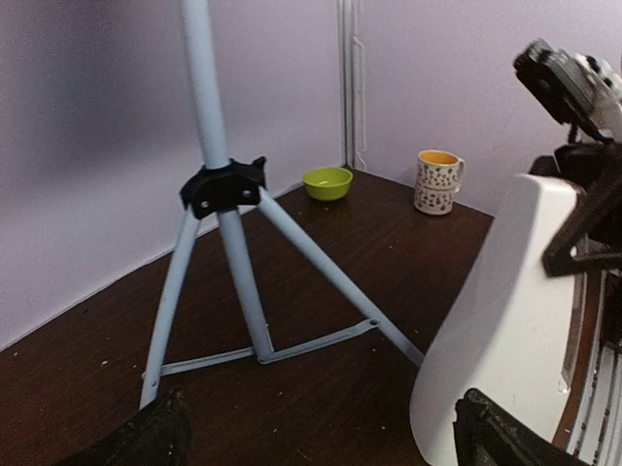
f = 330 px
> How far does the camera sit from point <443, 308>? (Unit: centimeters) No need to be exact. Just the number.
45
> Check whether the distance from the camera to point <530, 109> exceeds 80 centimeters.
No.
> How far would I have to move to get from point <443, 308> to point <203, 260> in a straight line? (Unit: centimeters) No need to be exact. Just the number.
42
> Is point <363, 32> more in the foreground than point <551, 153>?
No.
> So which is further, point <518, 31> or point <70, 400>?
point <518, 31>
